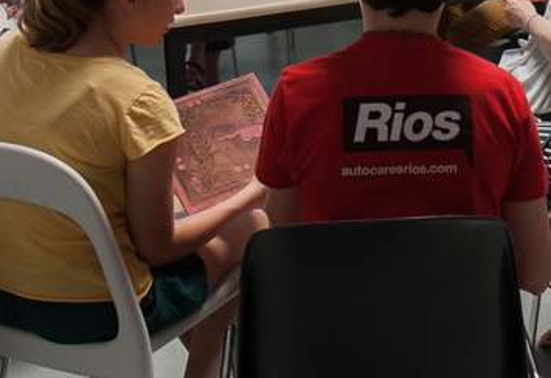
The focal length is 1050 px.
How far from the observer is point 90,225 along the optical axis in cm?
145

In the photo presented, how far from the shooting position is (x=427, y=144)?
1383mm

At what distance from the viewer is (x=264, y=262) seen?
1325mm

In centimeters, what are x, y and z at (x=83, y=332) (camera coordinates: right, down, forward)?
(-30, 22, 164)

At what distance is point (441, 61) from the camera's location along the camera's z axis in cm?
140

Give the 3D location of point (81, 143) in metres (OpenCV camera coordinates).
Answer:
(-0.29, -0.07, 1.57)

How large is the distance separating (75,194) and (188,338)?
77cm

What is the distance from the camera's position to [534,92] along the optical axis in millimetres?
2562

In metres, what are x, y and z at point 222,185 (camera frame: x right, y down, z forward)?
(-0.09, -0.01, 1.85)

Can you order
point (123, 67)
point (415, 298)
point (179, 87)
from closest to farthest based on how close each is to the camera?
point (415, 298)
point (123, 67)
point (179, 87)

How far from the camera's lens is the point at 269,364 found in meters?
1.43

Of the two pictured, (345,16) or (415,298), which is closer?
(415,298)

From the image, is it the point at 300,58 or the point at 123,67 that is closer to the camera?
the point at 123,67

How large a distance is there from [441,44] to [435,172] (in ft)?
0.58

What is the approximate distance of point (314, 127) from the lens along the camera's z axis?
4.64ft

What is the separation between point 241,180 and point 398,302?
1.93ft

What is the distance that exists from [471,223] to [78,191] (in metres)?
0.53

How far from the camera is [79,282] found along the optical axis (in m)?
1.61

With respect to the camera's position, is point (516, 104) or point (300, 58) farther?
point (300, 58)

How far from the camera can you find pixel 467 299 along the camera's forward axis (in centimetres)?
136

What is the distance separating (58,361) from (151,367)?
0.17m

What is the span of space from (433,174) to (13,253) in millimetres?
665

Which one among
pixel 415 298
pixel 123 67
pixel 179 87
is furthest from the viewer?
pixel 179 87
